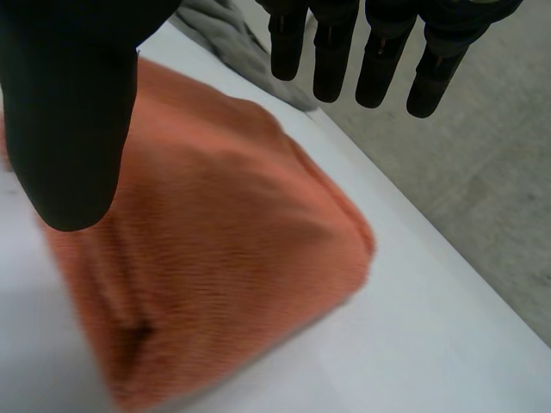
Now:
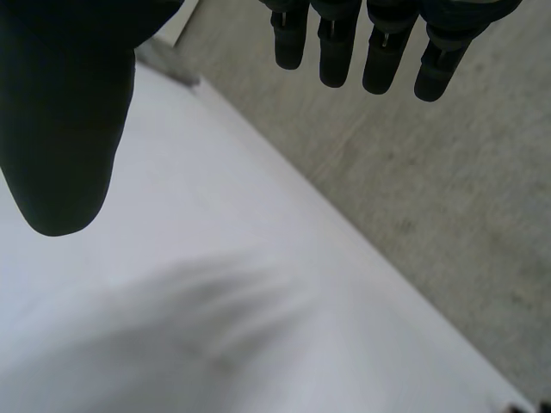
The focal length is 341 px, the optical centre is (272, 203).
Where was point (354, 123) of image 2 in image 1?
[484, 157]
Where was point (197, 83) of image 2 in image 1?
[314, 109]
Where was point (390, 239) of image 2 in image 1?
[522, 290]
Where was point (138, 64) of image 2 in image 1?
[265, 92]
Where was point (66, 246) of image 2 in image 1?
[295, 344]
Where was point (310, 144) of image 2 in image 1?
[428, 176]
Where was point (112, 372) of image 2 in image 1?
out of view
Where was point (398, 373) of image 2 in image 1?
out of view
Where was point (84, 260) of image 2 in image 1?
[312, 361]
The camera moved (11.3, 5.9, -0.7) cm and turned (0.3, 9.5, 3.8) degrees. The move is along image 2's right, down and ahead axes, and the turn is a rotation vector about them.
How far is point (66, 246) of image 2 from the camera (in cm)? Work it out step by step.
Match in image 1: (295, 344)
Lens distortion: small
With the camera's turn undone = (295, 344) rotated by (-0.3, -9.5, -3.8) degrees = (248, 346)
Disparity in x = 248 - 66 = 182 px
Pixels from centre = 248 - 272 = -24 px
Depth = (focal length × move right - pixels from centre × move ahead) / disparity = (341 × 11.3 - (-24) × (-0.7)) / 182 = (3853.3 - 16.8) / 182 = 3836.5 / 182 = 21.1 cm
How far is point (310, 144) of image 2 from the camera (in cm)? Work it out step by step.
Match in image 1: (428, 176)
Lens distortion: small
With the camera's turn undone = (428, 176) rotated by (-0.3, -9.5, -3.8) degrees = (362, 171)
Disparity in x = 362 - 310 = 52 px
Pixels from centre = 362 - 272 = 90 px
Depth = (focal length × move right - pixels from centre × move ahead) / disparity = (341 × 11.3 - 90 × (-0.7)) / 52 = (3853.3 - (-63)) / 52 = 3916.3 / 52 = 75.3 cm
